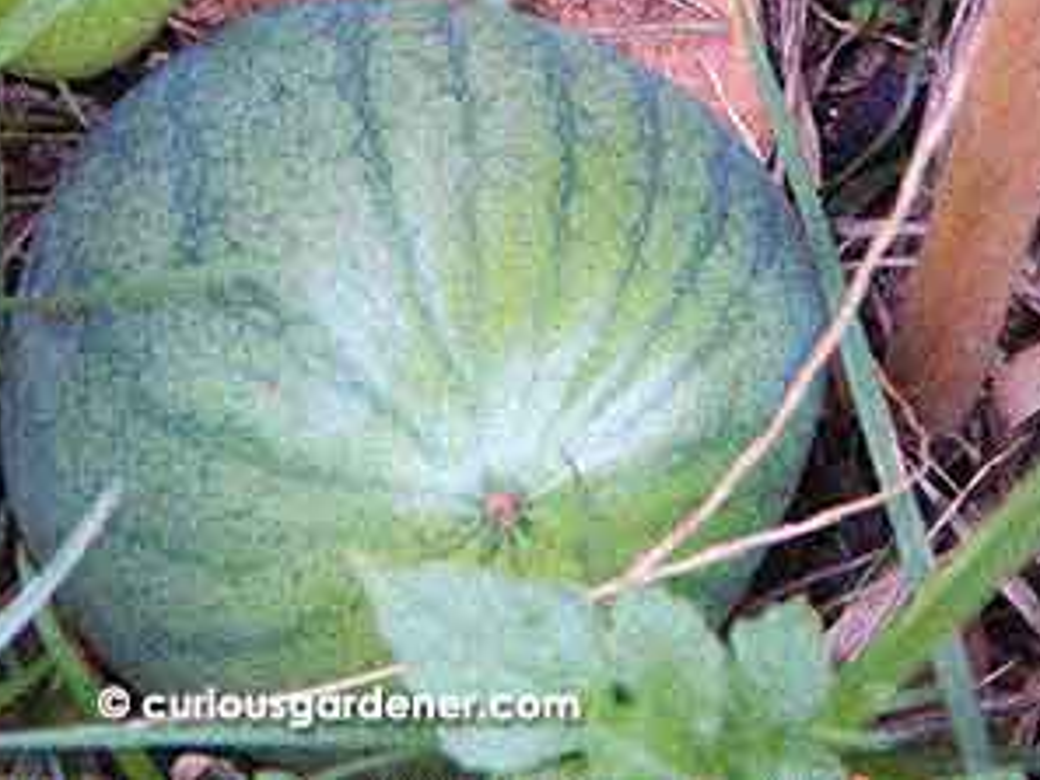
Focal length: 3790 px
**Question:** How far off is the large watermelon at <390, 330> from whoever took this picture? [m] Return JSON.
**Answer:** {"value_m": 0.402}

**Question:** Give me the range from the camera to the spot at pixel <75, 417>. [m] Return JSON.
**Answer:** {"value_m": 0.421}

**Question:** What's the range from the camera to the spot at pixel <225, 348>? [m] Return JSON.
**Answer:** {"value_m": 0.409}

